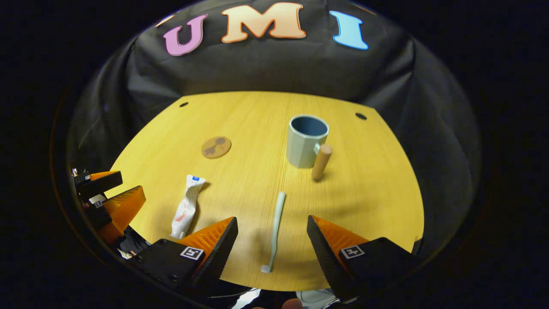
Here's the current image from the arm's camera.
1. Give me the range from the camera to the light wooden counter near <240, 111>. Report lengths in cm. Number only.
47.6
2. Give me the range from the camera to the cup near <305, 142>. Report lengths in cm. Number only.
24.1
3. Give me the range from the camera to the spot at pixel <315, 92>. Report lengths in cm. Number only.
56.3
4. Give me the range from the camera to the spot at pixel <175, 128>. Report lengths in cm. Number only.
40.6
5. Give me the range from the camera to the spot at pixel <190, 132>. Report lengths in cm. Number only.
39.0
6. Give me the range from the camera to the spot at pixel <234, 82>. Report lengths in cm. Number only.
55.0
